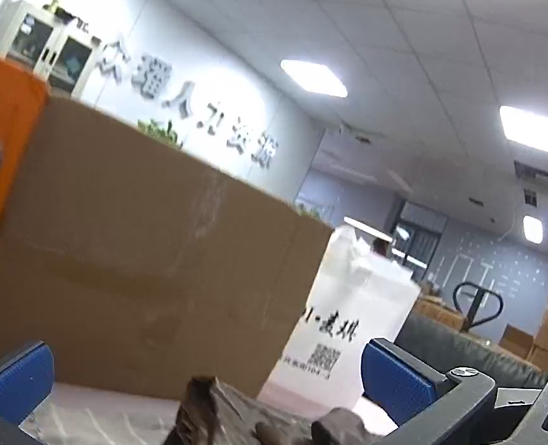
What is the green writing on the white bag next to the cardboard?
The writing is black, not green.
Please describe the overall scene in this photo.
This is a tilted, low view of an indoor room that looks like an office or workspace, with large lettering on the wall and lit ceiling panels. A big piece of brown cardboard fills much of the left and middle, with a white printed bag beside it and dark brown crumpled material in front. Blue-padded gripper fingers show at the lower edges, and more cardboard boxes are in the background on the right.
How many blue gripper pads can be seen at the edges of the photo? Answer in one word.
Two
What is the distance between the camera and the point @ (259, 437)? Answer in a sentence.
That's 0.32 m.
